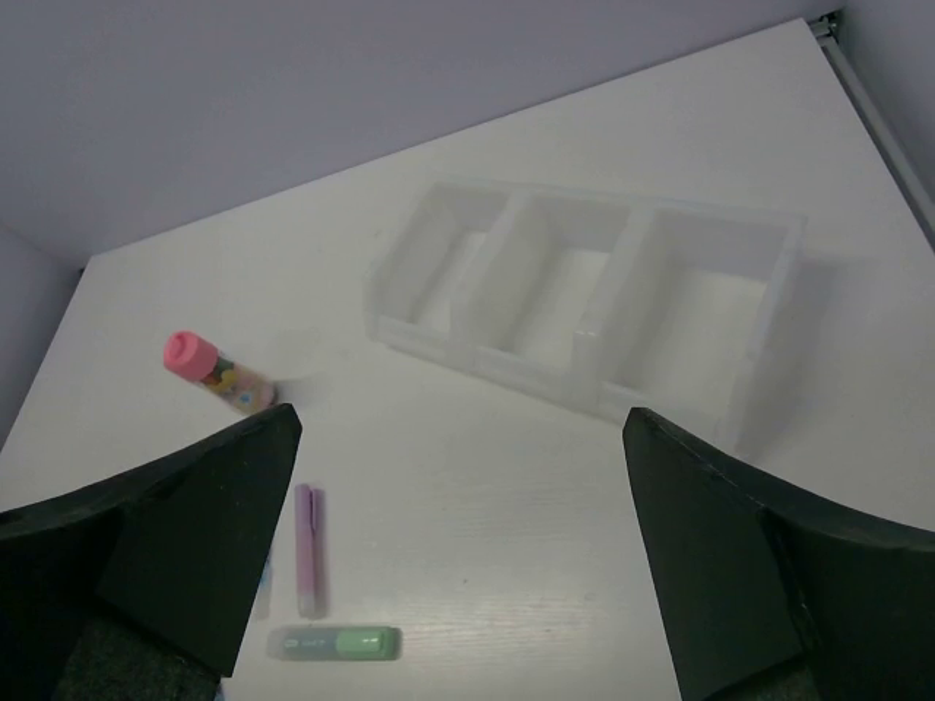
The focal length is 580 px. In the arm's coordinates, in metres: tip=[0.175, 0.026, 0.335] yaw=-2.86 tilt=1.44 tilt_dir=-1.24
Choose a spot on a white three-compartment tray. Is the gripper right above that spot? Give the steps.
White three-compartment tray: at (605, 305)
Going straight down, the gripper lands at: (651, 601)
Gap right in the picture ≈ 0.007 m (measured in the arm's xy plane; from this camera angle, the point appears left of the landing spot)
Gap up in the picture ≈ 0.201 m
Picture right, in the arm's axes = (cos(yaw), sin(yaw)) = (cos(-2.86), sin(-2.86)) = (-0.961, -0.278)
Picture up, in the arm's axes = (-sin(yaw), cos(yaw)) = (0.278, -0.961)
Move = gap right × picture right + gap up × picture up = 0.007 × (-0.961, -0.278) + 0.201 × (0.278, -0.961) = (0.049, -0.195) m
Target = tip + move = (0.175, 0.026) + (0.049, -0.195) = (0.224, -0.169) m
Distance to move = √(0.049² + (-0.195)²) = 0.201 m
Lined up (within 0.02 m)? 0.201 ≥ 0.02, so no
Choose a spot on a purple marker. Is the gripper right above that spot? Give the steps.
Purple marker: at (307, 497)
Going straight down, the gripper lands at: (651, 601)
Gap right in the picture ≈ -0.305 m
Gap up in the picture ≈ 0.107 m
Picture right, in the arm's axes = (cos(yaw), sin(yaw)) = (cos(-2.86), sin(-2.86)) = (-0.961, -0.278)
Picture up, in the arm's axes = (-sin(yaw), cos(yaw)) = (0.278, -0.961)
Move = gap right × picture right + gap up × picture up = -0.305 × (-0.961, -0.278) + 0.107 × (0.278, -0.961) = (0.323, -0.018) m
Target = tip + move = (0.175, 0.026) + (0.323, -0.018) = (0.498, 0.008) m
Distance to move = √(0.323² + (-0.018)²) = 0.324 m
Lined up (within 0.02 m)? 0.324 ≥ 0.02, so no
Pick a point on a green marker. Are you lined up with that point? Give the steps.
Green marker: at (310, 641)
Going straight down, the gripper lands at: (651, 601)
Gap right in the picture ≈ -0.281 m
Gap up in the picture ≈ -0.019 m
Picture right, in the arm's axes = (cos(yaw), sin(yaw)) = (cos(-2.86), sin(-2.86)) = (-0.961, -0.278)
Picture up, in the arm's axes = (-sin(yaw), cos(yaw)) = (0.278, -0.961)
Move = gap right × picture right + gap up × picture up = -0.281 × (-0.961, -0.278) + (-0.019) × (0.278, -0.961) = (0.265, 0.096) m
Target = tip + move = (0.175, 0.026) + (0.265, 0.096) = (0.440, 0.122) m
Distance to move = √(0.265² + 0.096²) = 0.282 m
Lined up (within 0.02 m)? 0.282 ≥ 0.02, so no
